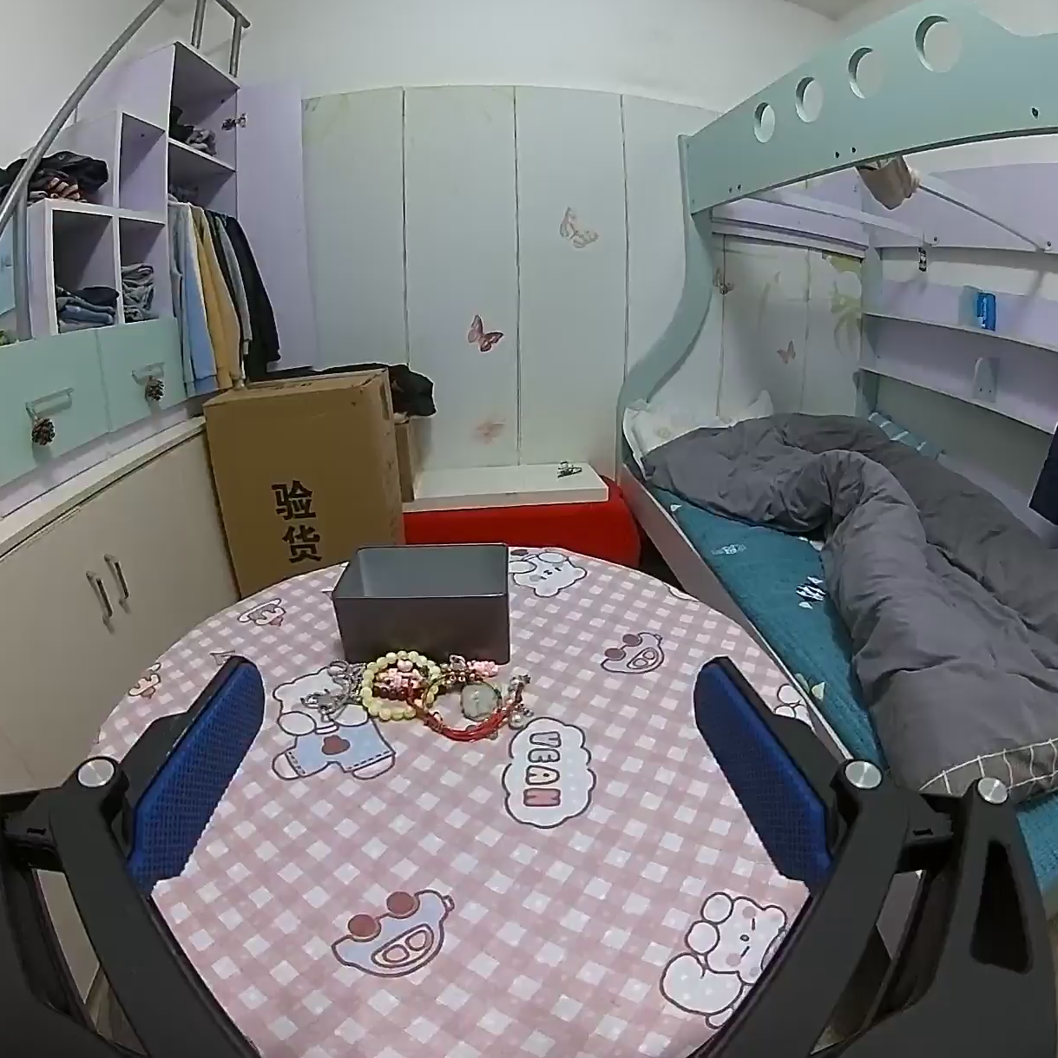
**If you counted objects on each side of the photo's vertical midline, which side's count, left or right, would include the low white cabinet run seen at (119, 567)?**
left

**Which way should the camera pan to bring the low white cabinet run to the centre of the view, left or right?**
left

